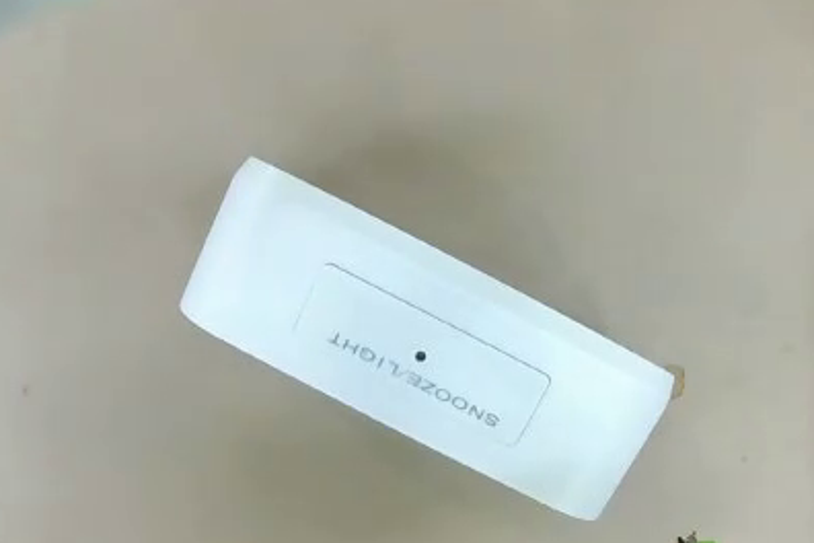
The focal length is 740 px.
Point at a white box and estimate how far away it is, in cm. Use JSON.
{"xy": [426, 342], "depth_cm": 19.3}
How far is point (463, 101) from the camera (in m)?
0.26
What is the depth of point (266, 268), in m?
0.19
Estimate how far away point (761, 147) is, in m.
0.25
